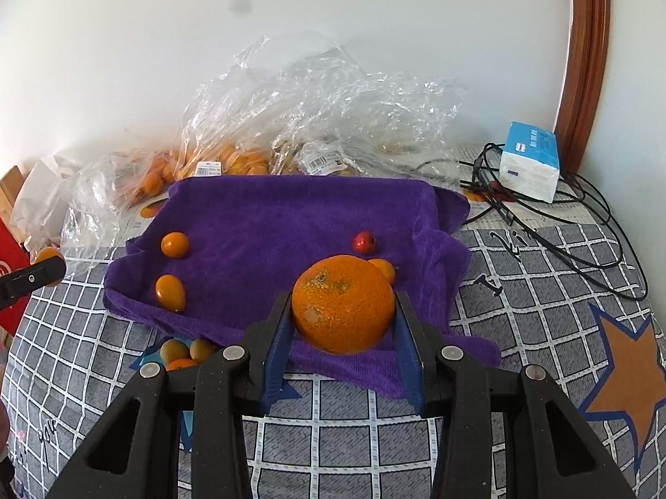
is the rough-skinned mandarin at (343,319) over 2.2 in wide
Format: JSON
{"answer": false}
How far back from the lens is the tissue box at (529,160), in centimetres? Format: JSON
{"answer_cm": 31.2}
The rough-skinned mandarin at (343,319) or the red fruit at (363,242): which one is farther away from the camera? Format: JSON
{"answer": "red fruit"}
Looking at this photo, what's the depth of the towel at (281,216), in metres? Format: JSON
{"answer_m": 0.338}
